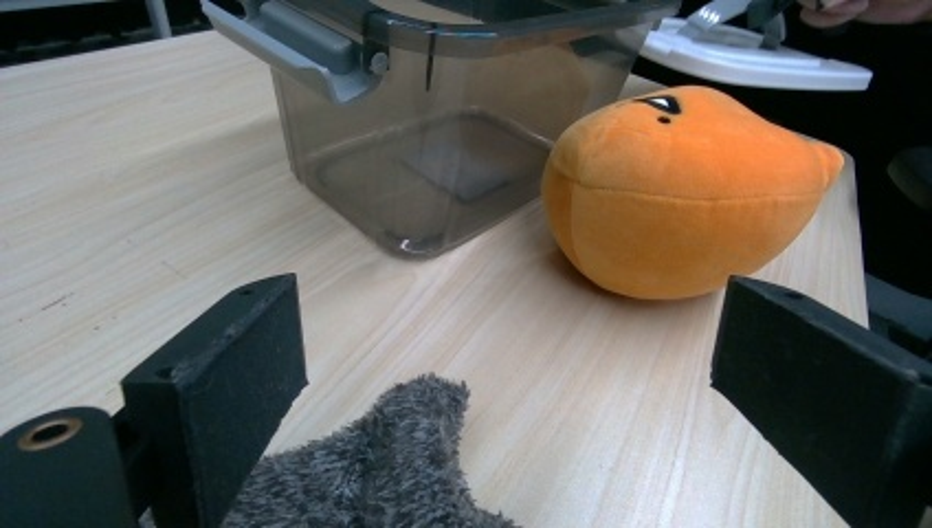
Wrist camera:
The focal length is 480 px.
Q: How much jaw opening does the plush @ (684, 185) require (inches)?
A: I'd put it at 4.6 in.
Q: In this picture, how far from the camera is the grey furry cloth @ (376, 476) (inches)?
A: 6.0 in, roughly.
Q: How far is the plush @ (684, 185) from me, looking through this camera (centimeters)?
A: About 20.6 cm from the camera.
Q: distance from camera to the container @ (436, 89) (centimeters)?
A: Looks like 19.4 cm.
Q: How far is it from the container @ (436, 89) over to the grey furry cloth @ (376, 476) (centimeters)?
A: roughly 14.6 cm
